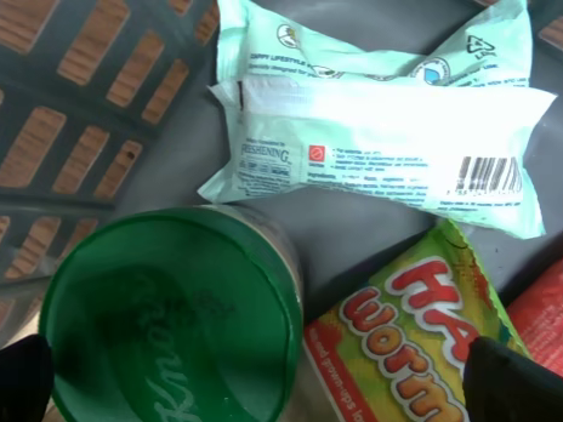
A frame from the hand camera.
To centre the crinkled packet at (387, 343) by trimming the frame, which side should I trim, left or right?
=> left
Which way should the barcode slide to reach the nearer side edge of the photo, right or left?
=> right
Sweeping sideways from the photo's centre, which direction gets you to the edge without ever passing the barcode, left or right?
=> left
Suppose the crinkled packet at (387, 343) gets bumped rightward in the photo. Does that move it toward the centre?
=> no
